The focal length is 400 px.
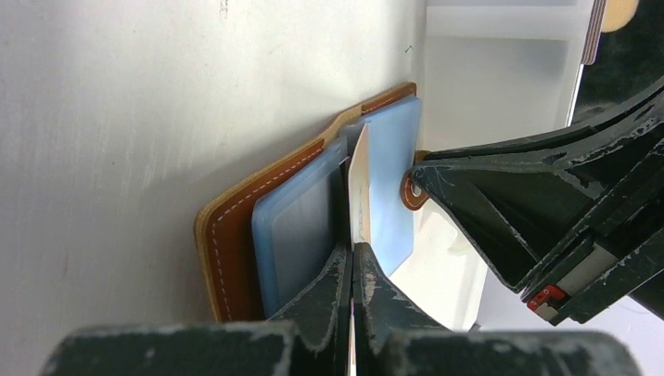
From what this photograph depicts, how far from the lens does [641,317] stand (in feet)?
2.001

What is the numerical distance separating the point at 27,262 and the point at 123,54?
0.143ft

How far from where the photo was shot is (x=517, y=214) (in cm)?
17.2

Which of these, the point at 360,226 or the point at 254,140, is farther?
the point at 360,226

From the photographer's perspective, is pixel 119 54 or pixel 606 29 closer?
pixel 119 54

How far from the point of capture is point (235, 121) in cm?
11.3

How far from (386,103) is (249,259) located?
0.109 metres

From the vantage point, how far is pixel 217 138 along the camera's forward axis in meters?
0.109

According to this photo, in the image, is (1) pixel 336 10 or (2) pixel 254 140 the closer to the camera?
(2) pixel 254 140

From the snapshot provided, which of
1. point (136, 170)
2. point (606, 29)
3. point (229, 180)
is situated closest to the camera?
point (136, 170)

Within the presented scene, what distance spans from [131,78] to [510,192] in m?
0.147

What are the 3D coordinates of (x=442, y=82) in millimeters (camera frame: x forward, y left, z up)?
(225, -63, 60)

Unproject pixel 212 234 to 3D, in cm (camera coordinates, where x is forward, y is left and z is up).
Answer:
(9.9, 2.9, -1.1)

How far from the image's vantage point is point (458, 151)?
19.6 centimetres

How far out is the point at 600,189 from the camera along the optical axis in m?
0.136

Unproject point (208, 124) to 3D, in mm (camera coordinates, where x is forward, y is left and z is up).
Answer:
(105, 31, 16)

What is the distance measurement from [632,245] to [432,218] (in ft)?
0.566

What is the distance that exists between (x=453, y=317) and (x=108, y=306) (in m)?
0.450

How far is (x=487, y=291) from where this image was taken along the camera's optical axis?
2.424 ft

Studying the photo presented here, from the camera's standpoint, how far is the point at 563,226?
0.157m

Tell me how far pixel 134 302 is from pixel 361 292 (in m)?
0.054

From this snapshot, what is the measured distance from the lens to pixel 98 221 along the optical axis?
0.086 metres

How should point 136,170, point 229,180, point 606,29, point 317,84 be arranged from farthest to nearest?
point 606,29 > point 317,84 > point 229,180 > point 136,170
